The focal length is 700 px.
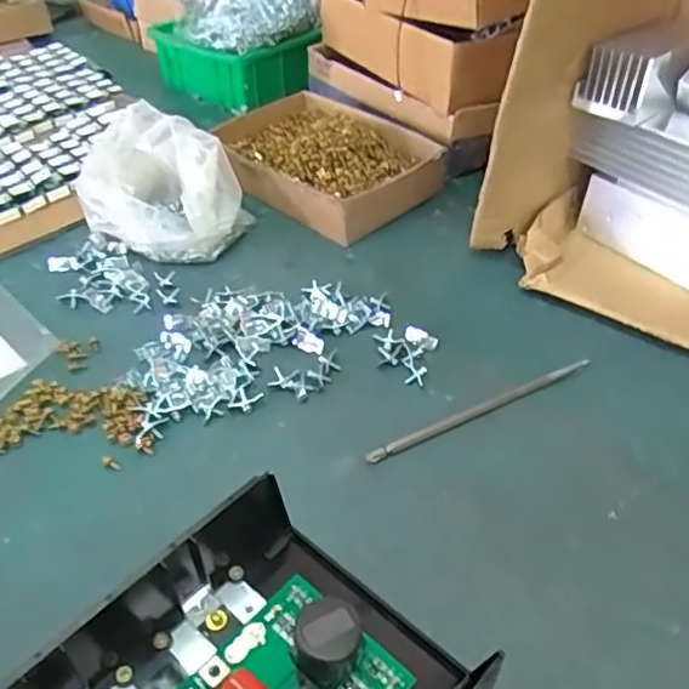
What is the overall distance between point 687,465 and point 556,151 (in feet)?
0.916

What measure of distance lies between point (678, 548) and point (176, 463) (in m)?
0.312

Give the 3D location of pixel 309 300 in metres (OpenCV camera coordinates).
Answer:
(-0.028, -0.036, 0.570)

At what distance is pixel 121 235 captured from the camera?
2.048 ft

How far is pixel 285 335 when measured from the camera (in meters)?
0.537

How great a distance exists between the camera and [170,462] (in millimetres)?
460

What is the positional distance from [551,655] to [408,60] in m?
0.543

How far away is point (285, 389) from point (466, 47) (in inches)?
14.86

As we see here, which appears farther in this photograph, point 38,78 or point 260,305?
point 38,78

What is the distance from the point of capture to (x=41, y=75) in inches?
34.71

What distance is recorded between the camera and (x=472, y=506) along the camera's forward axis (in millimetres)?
422

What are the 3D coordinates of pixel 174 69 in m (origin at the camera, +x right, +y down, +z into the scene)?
(-0.215, -0.346, 0.876)

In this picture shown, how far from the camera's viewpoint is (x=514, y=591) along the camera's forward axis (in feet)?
1.258

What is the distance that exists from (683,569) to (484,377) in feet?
0.578

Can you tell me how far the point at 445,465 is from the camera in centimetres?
44.7

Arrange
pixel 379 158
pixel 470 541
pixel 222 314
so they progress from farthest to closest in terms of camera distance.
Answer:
1. pixel 379 158
2. pixel 222 314
3. pixel 470 541

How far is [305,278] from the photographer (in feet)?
1.916

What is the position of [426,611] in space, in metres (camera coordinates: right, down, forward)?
(0.044, 0.145, 0.377)

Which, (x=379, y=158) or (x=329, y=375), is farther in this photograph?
(x=379, y=158)

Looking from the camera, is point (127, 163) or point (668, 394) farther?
point (127, 163)

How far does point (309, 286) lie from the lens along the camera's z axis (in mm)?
578

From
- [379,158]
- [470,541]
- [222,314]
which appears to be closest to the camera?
[470,541]

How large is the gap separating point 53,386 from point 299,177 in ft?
0.975
